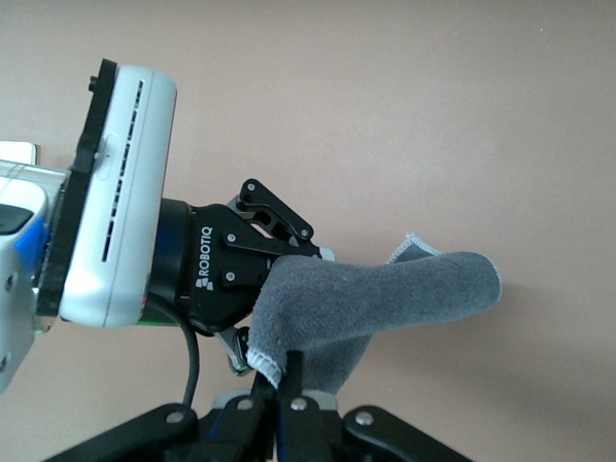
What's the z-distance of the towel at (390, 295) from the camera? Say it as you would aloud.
nineteen centimetres
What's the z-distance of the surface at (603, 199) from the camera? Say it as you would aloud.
forty-five centimetres
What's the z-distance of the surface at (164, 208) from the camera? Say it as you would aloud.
twenty-two centimetres
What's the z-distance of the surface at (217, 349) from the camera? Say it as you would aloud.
sixty-four centimetres
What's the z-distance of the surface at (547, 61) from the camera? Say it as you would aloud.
forty-six centimetres
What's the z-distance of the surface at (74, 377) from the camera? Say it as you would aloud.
seventy-seven centimetres
